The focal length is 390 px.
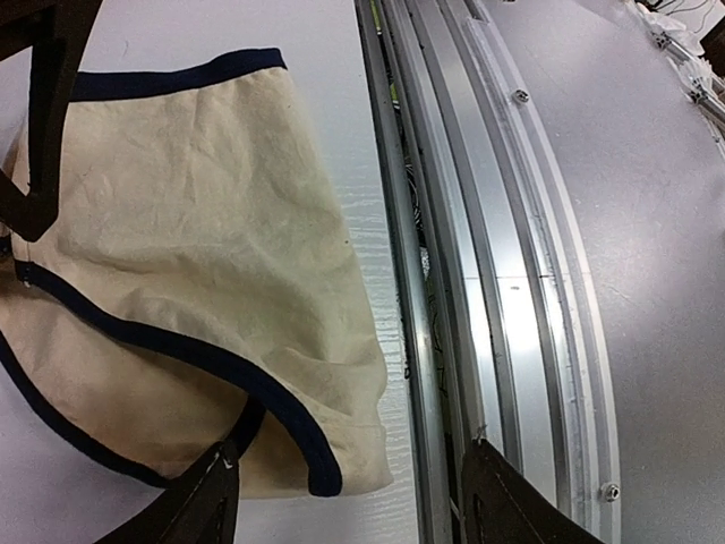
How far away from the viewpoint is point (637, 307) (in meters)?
0.193

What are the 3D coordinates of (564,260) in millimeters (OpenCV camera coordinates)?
(115, -3, 187)

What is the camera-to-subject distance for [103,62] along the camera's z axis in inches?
6.83

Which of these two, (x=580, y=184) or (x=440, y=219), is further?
(x=580, y=184)

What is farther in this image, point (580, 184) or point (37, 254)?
point (580, 184)

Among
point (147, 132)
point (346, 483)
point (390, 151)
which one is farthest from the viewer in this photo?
point (390, 151)

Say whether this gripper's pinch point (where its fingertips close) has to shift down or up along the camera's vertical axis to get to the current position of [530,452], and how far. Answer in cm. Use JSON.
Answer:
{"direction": "down", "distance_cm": 3.3}

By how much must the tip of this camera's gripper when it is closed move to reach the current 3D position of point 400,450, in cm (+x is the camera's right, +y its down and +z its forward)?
(2.1, 2.5, 5.7)

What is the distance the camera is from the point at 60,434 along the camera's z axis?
0.114 metres

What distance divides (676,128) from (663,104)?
0.110ft

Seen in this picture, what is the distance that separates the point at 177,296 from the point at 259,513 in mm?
92

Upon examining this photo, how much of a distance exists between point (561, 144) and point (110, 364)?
0.912 feet

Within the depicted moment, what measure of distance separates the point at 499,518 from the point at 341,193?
0.150m

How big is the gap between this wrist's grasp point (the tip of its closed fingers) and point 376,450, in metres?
0.028

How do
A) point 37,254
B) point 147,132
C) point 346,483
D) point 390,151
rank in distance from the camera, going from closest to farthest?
point 346,483 < point 37,254 < point 147,132 < point 390,151

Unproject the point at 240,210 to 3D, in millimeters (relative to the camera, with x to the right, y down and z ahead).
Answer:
(-48, -24, 161)

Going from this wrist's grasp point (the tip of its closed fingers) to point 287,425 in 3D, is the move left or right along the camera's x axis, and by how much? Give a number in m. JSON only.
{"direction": "left", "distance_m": 0.018}

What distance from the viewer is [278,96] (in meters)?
0.178

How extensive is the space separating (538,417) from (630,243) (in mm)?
141

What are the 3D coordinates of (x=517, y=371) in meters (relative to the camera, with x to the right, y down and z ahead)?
(0.076, 0.048, 0.161)

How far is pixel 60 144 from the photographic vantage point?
0.301 feet

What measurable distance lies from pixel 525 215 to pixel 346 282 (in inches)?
4.15

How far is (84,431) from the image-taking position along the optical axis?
11.7cm

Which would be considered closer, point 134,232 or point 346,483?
point 346,483

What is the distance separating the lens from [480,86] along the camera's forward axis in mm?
221

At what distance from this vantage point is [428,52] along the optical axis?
8.79 inches

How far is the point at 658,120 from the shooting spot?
301 millimetres
